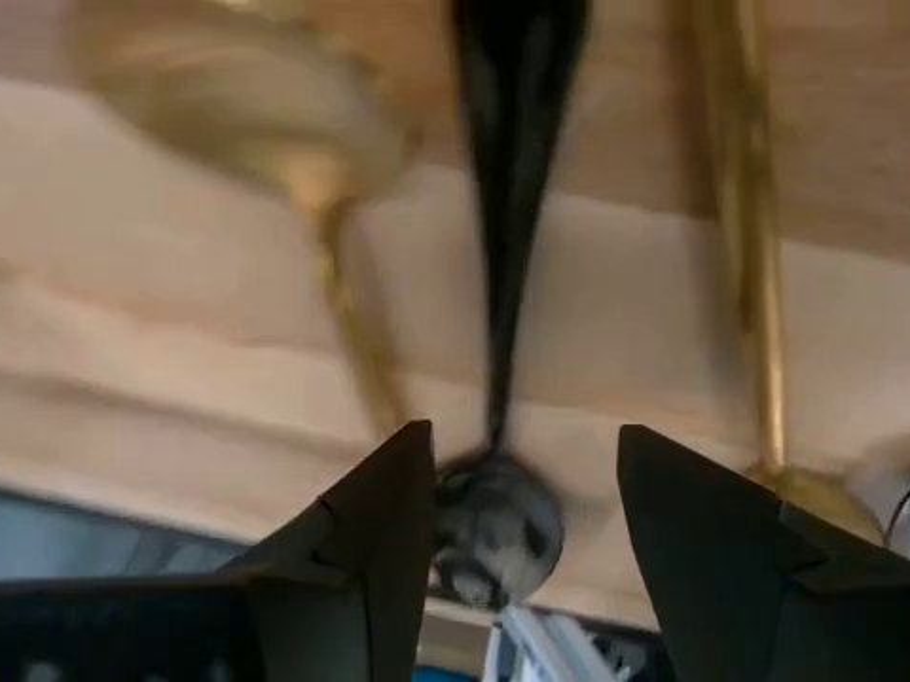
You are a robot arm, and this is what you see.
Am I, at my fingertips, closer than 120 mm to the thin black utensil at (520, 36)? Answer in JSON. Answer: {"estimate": true}
